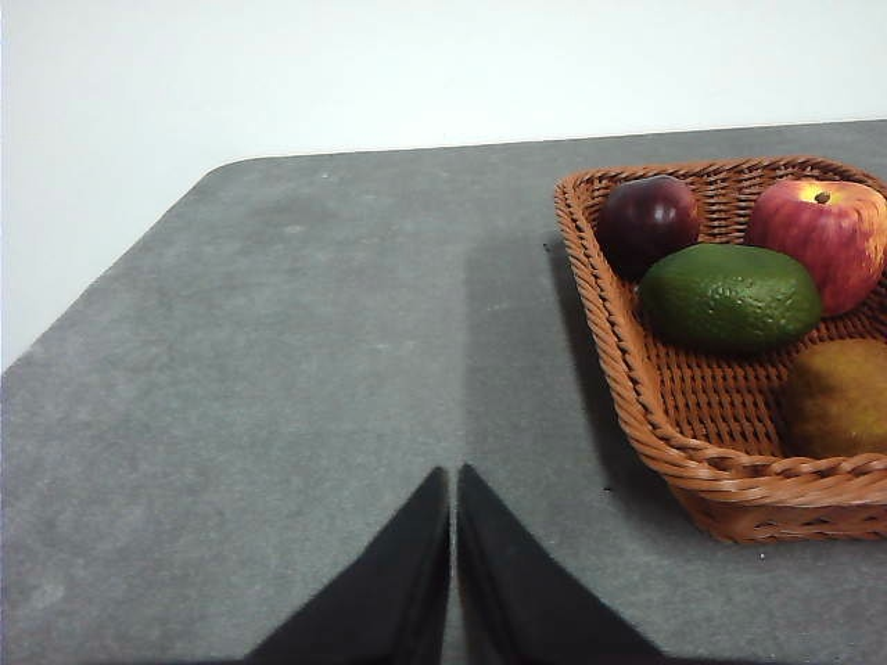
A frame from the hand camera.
If the apple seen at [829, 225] were pushed directly toward the centre of the photo, which way would it move in the image, right or left?
A) right
B) left
-> B) left
If someone accidentally deleted half the image and the apple survived, which half went, left or right?
A) right
B) left
-> B) left
If the camera panned left, would the green fruit seen at [735, 298]'s distance from the centre of the view grow?
A) yes
B) no
-> A) yes
